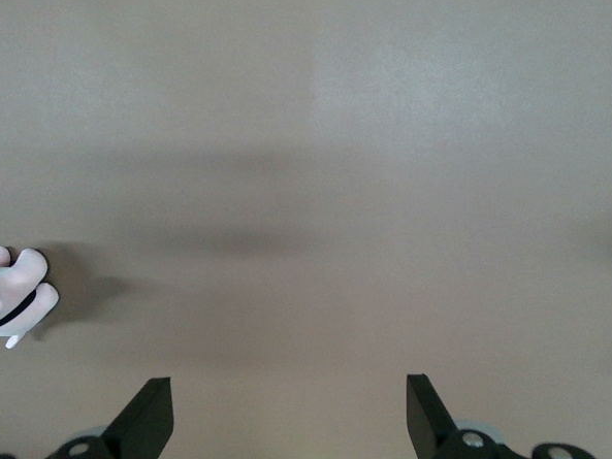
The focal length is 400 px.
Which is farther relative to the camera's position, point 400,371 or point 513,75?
point 400,371

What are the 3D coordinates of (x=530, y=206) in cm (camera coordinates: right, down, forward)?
(28.5, -2.9, 49.7)

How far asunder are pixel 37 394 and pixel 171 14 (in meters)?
0.60

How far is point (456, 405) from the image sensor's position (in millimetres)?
580

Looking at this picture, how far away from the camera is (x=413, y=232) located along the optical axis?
0.52 m

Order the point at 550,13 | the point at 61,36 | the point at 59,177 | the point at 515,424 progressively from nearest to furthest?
1. the point at 550,13
2. the point at 61,36
3. the point at 59,177
4. the point at 515,424

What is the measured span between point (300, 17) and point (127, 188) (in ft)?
1.01

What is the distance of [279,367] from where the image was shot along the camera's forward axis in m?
0.59

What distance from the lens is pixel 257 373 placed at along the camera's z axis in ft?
1.95

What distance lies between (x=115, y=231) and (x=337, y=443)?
1.508 ft

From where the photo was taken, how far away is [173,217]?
54.0 cm

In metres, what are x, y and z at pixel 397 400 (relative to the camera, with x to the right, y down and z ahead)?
(0.137, 0.256, 0.586)

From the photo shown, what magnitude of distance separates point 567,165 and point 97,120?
0.59 metres

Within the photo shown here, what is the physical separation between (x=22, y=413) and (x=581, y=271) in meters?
0.87

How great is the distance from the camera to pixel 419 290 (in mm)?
538

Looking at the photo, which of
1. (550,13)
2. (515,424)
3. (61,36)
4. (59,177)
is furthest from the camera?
(515,424)

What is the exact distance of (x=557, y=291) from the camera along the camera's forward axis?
52.3 centimetres

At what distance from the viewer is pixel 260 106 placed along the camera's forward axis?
0.49 metres

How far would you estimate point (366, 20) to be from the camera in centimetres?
45.8

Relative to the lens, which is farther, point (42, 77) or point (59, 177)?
point (59, 177)

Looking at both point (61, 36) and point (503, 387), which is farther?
point (503, 387)

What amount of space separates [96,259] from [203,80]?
290 millimetres

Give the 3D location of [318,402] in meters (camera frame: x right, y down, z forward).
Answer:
(0.019, 0.263, 0.598)
